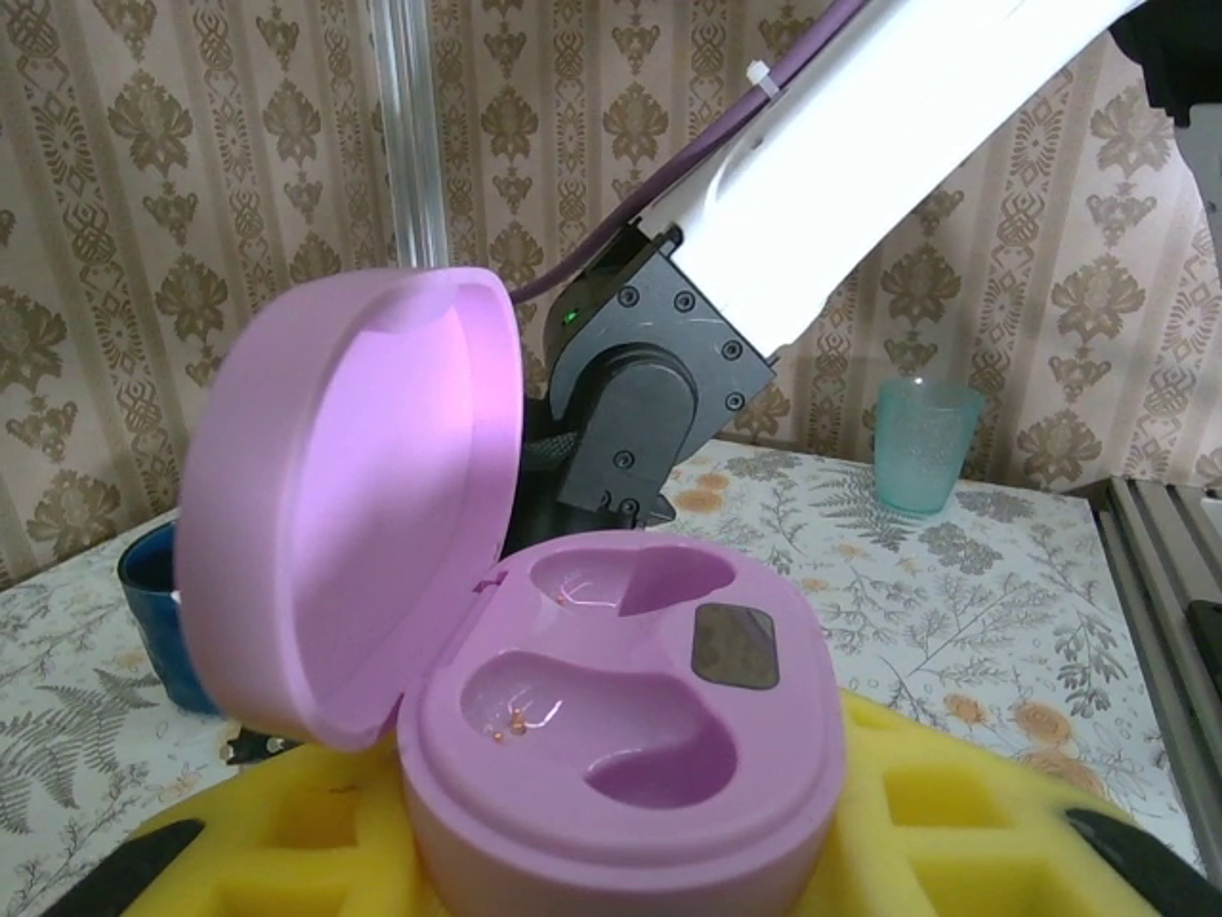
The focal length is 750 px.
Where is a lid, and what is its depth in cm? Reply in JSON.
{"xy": [354, 497], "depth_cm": 7.1}
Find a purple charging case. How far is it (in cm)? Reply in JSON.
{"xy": [631, 746], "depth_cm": 6.6}
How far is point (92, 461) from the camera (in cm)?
56.5
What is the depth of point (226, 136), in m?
0.626
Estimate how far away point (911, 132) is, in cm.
22.4
